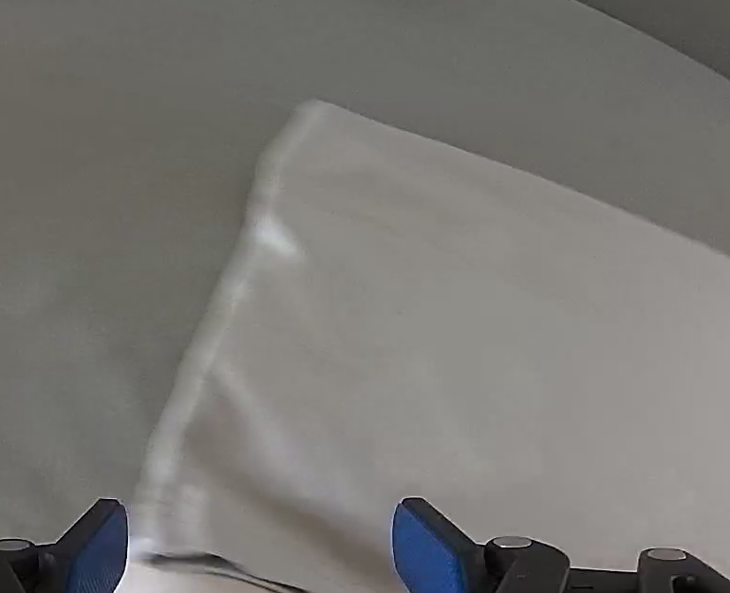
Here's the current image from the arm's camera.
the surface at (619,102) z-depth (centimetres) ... 47
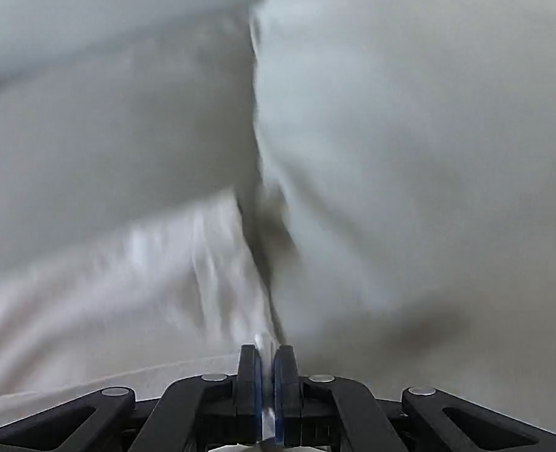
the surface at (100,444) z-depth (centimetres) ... 7
